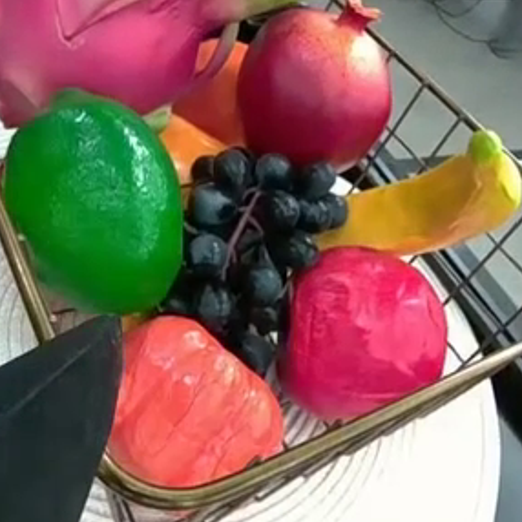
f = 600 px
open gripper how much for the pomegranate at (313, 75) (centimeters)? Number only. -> 7.1
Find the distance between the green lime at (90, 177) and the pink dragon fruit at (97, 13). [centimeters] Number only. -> 7.6
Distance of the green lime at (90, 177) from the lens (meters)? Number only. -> 0.200
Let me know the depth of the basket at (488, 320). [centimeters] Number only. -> 35.6
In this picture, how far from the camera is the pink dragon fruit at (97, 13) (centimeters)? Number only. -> 23.3
